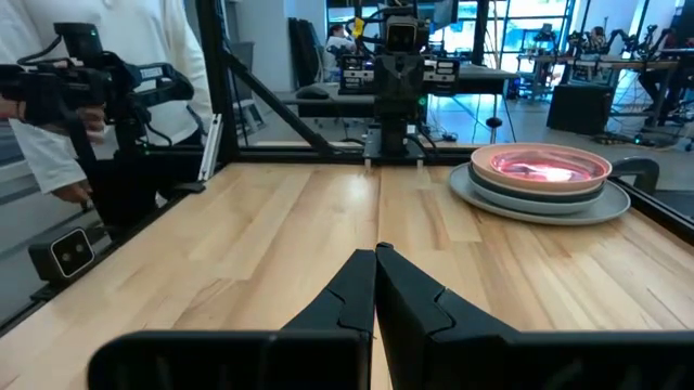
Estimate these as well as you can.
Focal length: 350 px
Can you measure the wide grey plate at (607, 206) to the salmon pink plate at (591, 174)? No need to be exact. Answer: Approximately 5 centimeters
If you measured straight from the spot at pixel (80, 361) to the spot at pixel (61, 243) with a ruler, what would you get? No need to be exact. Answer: Approximately 16 centimeters
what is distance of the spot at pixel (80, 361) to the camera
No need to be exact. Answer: Approximately 29 centimeters
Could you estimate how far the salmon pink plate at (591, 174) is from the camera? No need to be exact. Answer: Approximately 53 centimeters
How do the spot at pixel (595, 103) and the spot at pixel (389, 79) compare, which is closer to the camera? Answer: The spot at pixel (389, 79)
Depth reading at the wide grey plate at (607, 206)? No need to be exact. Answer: Approximately 52 centimeters
